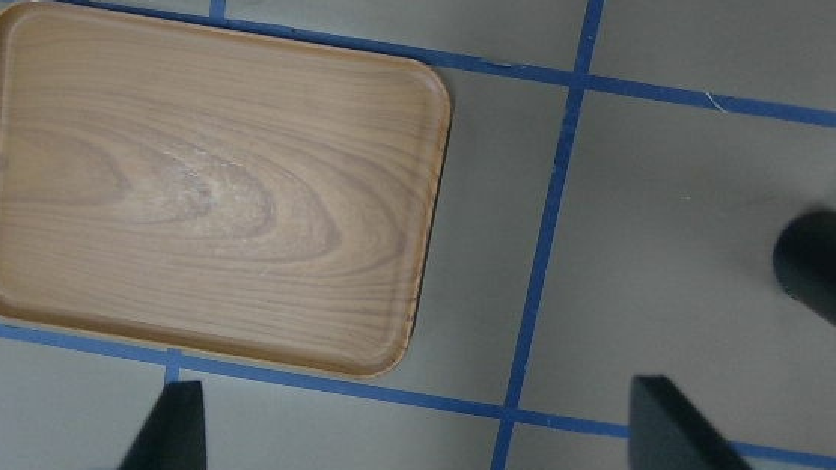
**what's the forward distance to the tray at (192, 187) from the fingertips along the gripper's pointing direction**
31.8 centimetres.

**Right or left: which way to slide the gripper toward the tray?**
Left.

